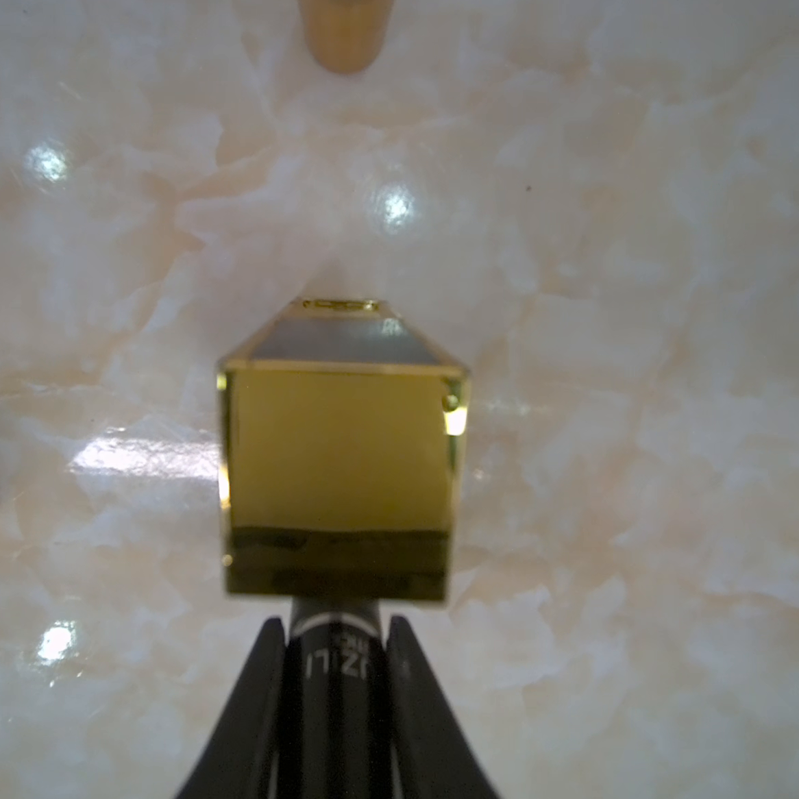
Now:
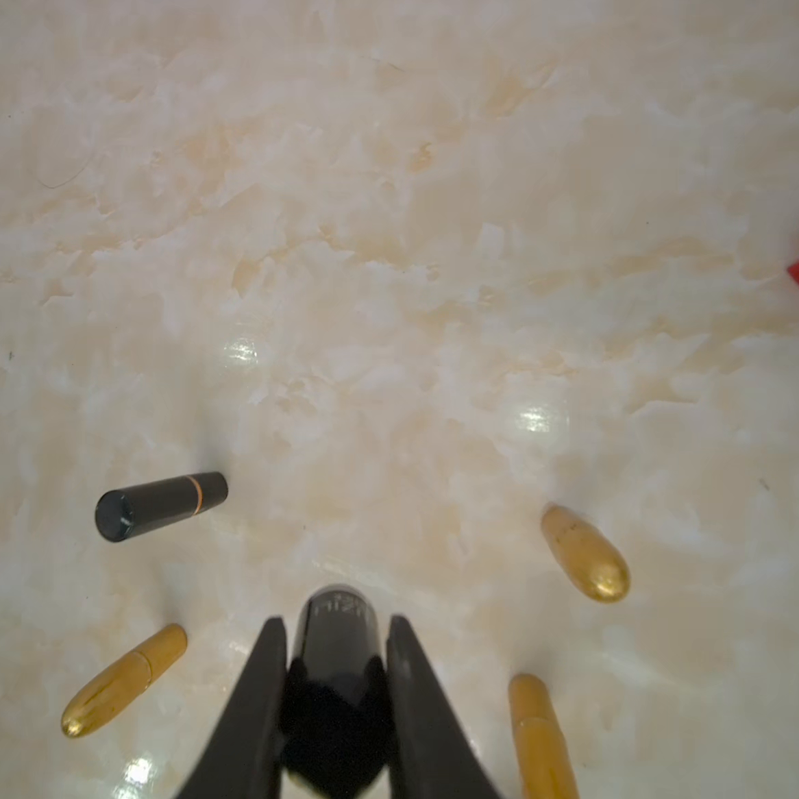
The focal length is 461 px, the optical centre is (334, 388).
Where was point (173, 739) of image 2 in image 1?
out of view
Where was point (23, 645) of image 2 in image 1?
out of view
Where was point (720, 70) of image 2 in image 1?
out of view
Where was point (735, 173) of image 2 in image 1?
out of view
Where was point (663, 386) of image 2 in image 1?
out of view
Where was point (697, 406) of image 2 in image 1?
out of view
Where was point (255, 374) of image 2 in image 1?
out of view
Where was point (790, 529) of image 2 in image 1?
out of view
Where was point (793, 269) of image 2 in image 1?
out of view
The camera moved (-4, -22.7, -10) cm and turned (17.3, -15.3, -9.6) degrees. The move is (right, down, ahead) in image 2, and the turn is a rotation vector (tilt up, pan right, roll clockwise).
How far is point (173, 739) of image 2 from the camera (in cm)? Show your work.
Match in image 1: out of view, so can't triangulate
Depth ≈ 26.1 cm
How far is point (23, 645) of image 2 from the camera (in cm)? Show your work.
Match in image 1: out of view, so can't triangulate
Depth ≈ 29.5 cm
